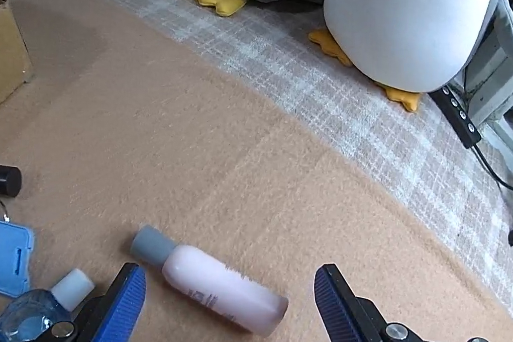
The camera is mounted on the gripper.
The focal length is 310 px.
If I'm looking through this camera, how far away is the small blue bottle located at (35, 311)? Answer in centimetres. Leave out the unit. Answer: 11.1
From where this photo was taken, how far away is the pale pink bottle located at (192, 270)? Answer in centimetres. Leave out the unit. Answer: 12.4
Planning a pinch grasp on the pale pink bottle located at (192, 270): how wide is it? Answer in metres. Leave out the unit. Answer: 0.019
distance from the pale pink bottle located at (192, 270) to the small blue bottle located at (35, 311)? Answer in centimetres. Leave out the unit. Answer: 7.4
